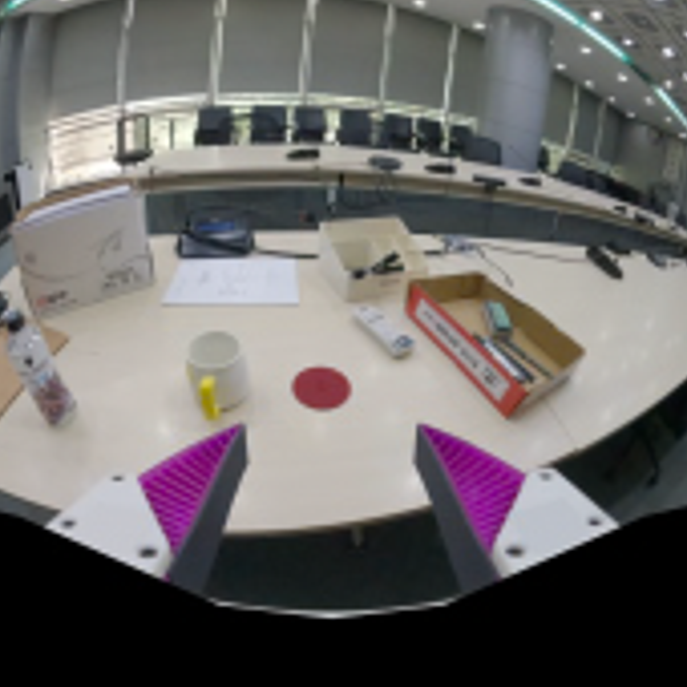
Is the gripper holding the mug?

No, the gripper's fingers are apart with nothing between them.

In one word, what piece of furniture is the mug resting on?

Table

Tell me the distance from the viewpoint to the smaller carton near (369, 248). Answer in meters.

~0.810m

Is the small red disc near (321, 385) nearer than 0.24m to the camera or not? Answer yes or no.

no

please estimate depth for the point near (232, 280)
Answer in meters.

~0.772m

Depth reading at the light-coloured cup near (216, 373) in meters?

~0.445m

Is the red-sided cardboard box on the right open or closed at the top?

Open at the top

